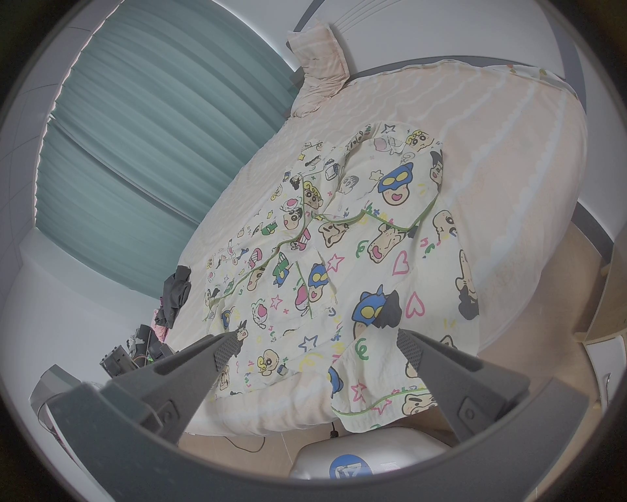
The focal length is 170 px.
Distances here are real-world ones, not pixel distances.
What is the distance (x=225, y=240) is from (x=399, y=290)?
0.56 metres

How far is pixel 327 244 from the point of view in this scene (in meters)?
0.22

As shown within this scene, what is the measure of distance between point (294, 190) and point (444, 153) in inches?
11.47

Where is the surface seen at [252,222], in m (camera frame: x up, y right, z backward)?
(0.075, -0.159, -0.428)

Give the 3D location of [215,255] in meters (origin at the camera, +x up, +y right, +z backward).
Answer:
(-0.014, -0.335, -0.532)

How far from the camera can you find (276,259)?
28.6 centimetres

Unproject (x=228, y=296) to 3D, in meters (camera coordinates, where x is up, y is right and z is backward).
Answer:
(-0.103, -0.194, -0.355)

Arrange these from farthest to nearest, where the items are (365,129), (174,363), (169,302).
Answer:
1. (169,302)
2. (365,129)
3. (174,363)

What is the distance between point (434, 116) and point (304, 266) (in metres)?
0.35

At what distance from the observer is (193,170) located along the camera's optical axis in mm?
1258

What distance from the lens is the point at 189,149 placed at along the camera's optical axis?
1.14 metres

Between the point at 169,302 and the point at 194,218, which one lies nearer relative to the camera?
the point at 169,302

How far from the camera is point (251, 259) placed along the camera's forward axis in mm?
354

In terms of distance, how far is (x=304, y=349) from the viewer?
0.18 meters

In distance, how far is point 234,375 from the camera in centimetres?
22.3

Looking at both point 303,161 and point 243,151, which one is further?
point 243,151

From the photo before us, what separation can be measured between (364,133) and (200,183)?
165.8 cm

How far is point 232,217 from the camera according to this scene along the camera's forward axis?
629mm

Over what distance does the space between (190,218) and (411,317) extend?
6.460 feet

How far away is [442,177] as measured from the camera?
161 mm

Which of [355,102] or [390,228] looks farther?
[355,102]

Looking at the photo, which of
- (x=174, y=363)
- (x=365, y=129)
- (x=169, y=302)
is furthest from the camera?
(x=169, y=302)

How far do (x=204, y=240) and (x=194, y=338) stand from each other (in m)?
0.58
